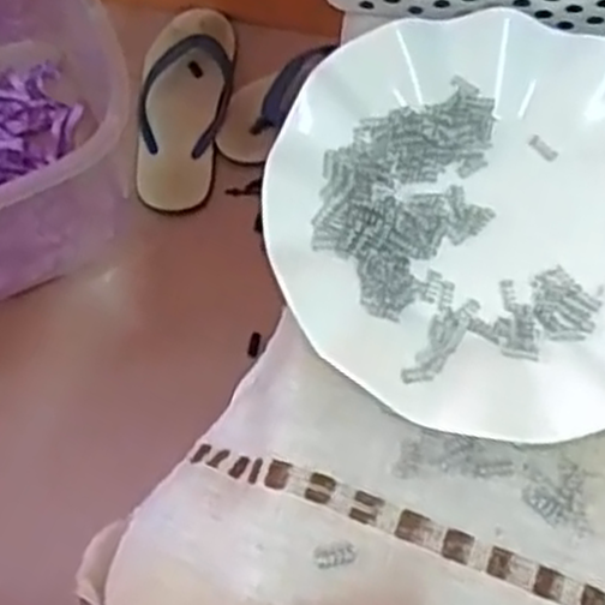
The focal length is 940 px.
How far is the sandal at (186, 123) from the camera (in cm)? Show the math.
Edges: (197, 7), (169, 212)
Actual size ≈ 21.8 cm
Size in pixels = √((197 - 169)² + (212 - 7)²) = 207 px
Distance = focal length × actual size / size in pixels = 940 × 21.8 / 207 = 99.0 cm
